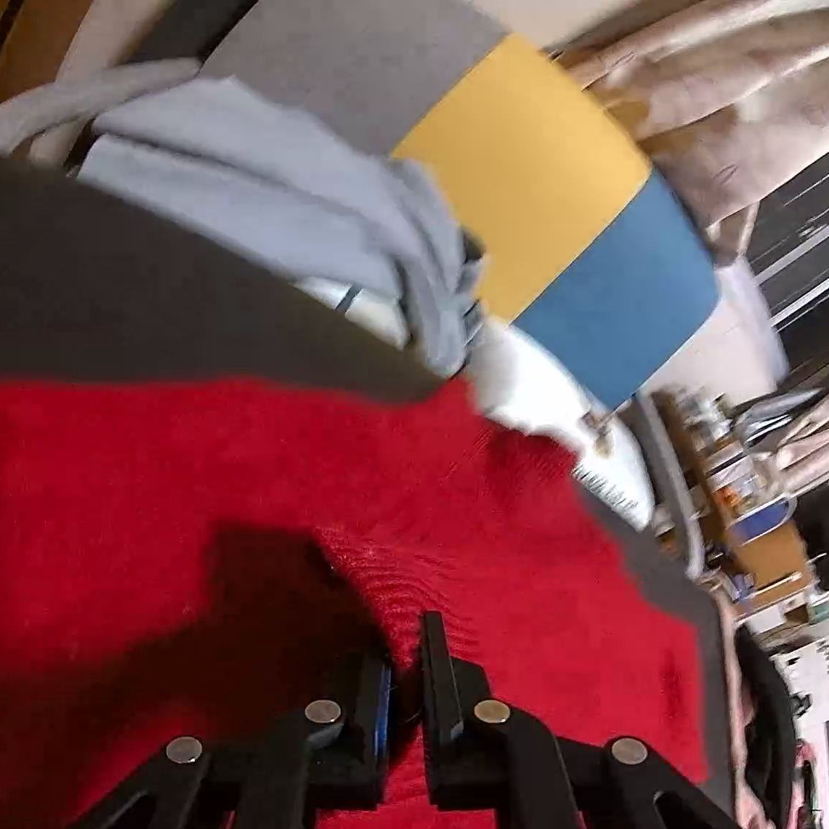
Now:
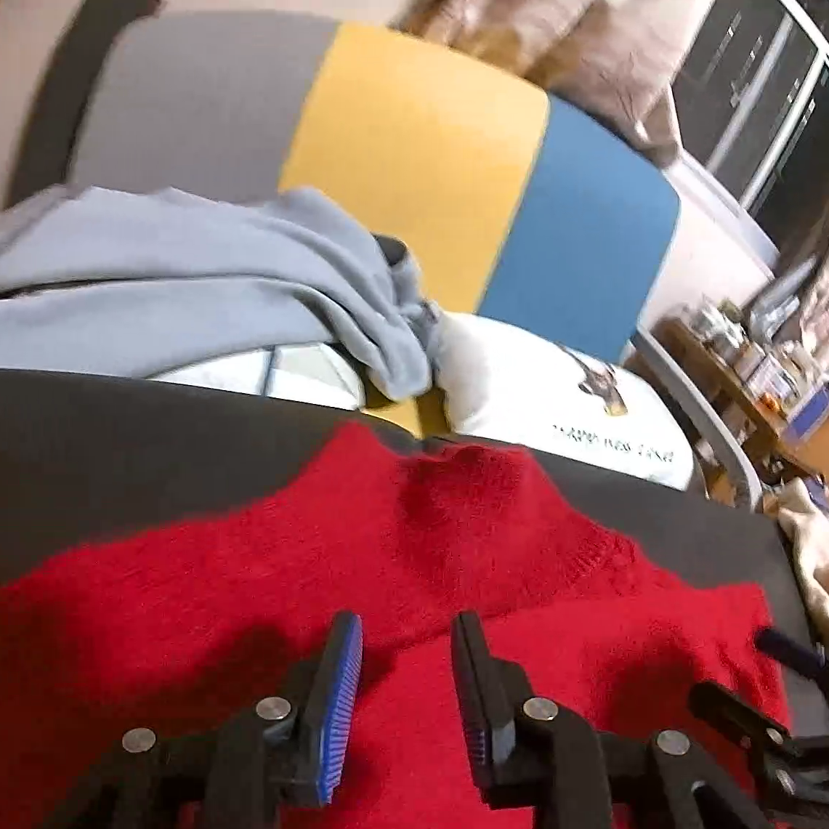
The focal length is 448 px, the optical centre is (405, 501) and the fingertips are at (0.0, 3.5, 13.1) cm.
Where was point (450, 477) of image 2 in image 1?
[516, 451]
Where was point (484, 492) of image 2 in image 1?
[531, 471]
